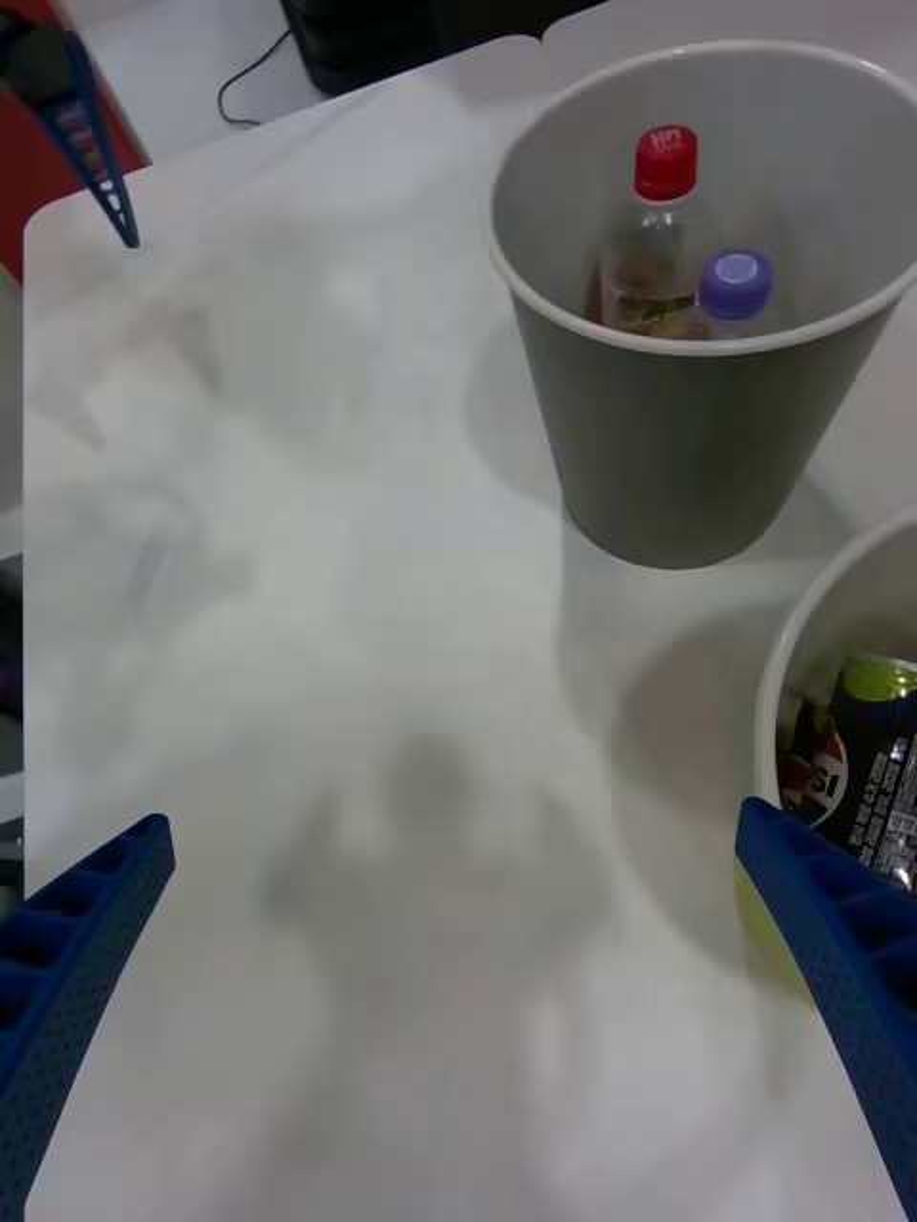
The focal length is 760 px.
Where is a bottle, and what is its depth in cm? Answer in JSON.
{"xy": [654, 260], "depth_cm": 39.8}
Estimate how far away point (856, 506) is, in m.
0.49
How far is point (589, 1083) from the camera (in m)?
0.39
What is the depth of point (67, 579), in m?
0.58
